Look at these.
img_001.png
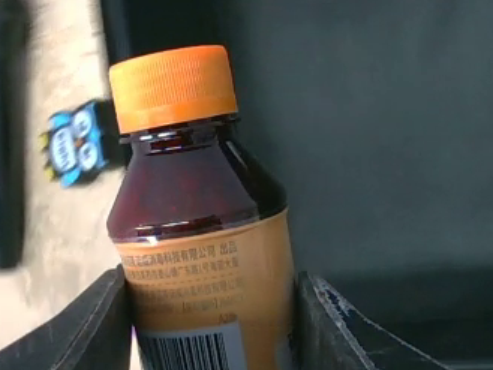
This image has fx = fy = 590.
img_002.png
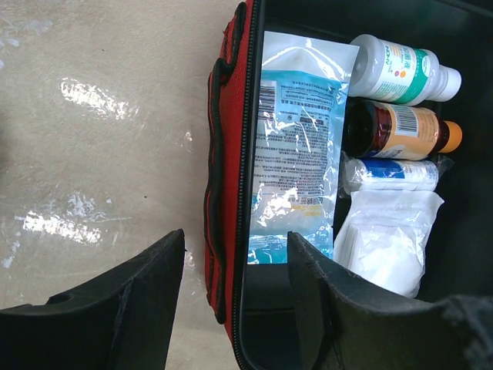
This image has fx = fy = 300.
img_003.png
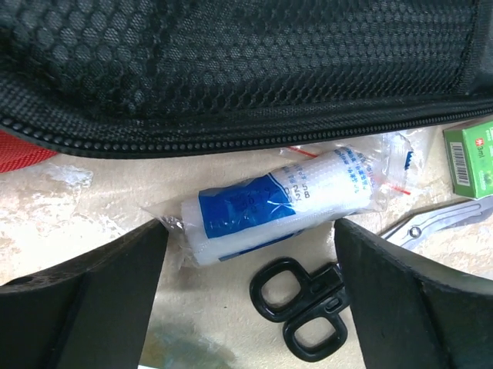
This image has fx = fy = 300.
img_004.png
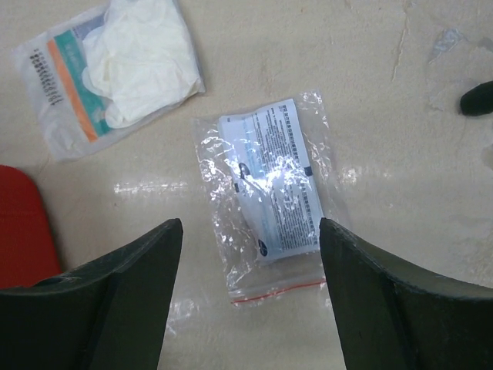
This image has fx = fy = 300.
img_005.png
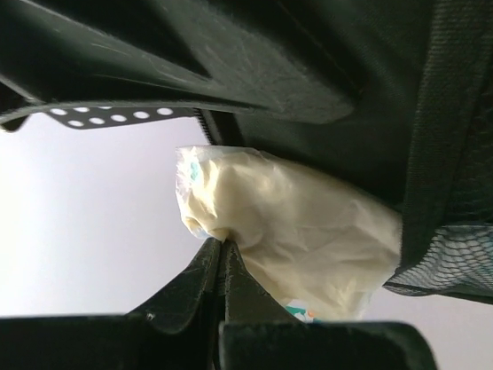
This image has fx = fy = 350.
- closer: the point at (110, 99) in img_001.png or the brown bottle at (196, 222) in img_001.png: the brown bottle at (196, 222) in img_001.png
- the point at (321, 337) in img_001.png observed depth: 0.111 m
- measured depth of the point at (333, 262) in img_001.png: 0.314 m
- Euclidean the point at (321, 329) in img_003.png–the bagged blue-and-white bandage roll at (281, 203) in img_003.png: 0.086 m
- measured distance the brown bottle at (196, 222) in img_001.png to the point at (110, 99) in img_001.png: 0.310 m
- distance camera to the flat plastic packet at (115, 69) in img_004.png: 0.211 m
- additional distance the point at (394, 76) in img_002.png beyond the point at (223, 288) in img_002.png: 0.040 m
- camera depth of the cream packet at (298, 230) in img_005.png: 0.135 m
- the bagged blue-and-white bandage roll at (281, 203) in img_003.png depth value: 0.125 m
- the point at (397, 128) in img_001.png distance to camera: 0.290 m
